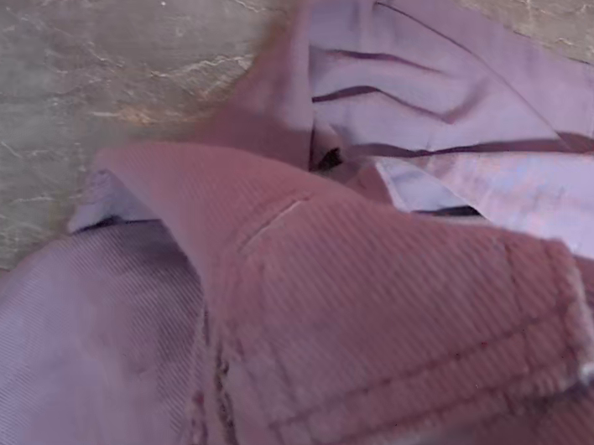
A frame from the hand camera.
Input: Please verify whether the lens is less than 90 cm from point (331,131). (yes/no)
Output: yes
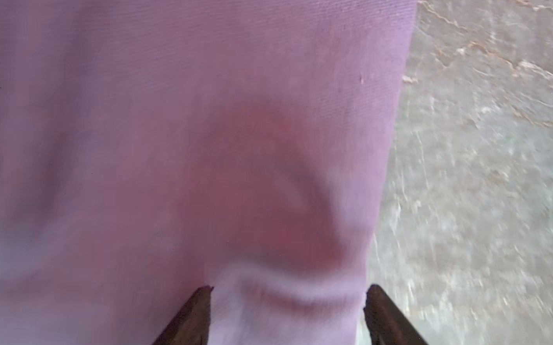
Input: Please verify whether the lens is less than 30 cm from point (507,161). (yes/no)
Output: yes
